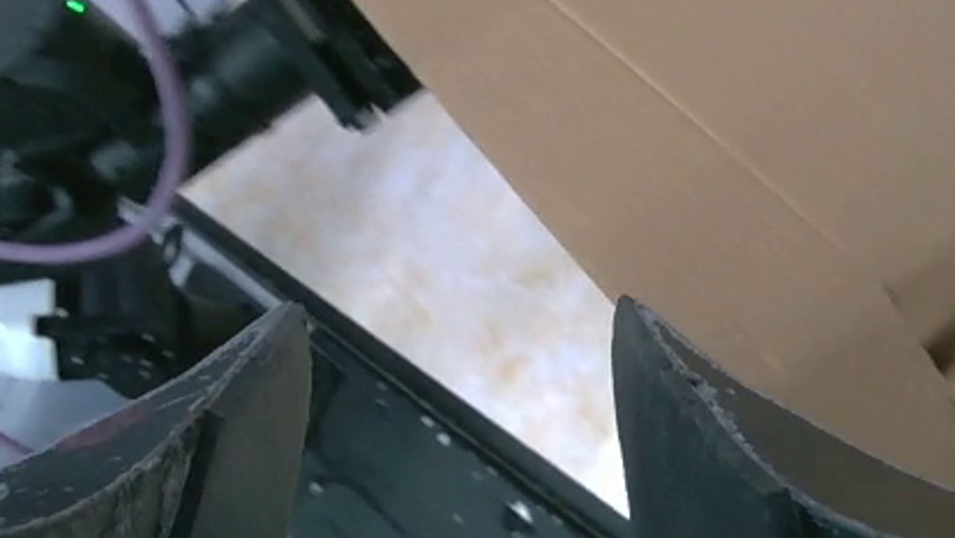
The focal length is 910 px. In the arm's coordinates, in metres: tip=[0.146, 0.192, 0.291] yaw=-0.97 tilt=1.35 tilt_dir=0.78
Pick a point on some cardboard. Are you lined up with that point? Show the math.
Cardboard: at (824, 61)
Going straight down, the gripper lands at: (914, 478)
Gap right in the image ≈ 0.027 m (measured in the arm's xy plane; from this camera angle, the point appears left of the landing spot)
Gap up in the image ≈ 0.115 m
Image right, in the arm's axes = (cos(yaw), sin(yaw)) = (cos(-0.97), sin(-0.97)) = (0.565, -0.825)
Image up, in the arm's axes = (-sin(yaw), cos(yaw)) = (0.825, 0.565)
Move = gap right × image right + gap up × image up = 0.027 × (0.565, -0.825) + 0.115 × (0.825, 0.565) = (0.110, 0.043) m
New position = tip + move = (0.146, 0.192) + (0.110, 0.043) = (0.256, 0.235) m
Distance to move = √(0.110² + 0.043²) = 0.118 m
Lined up (within 0.02 m)? 0.118 ≥ 0.02, so no
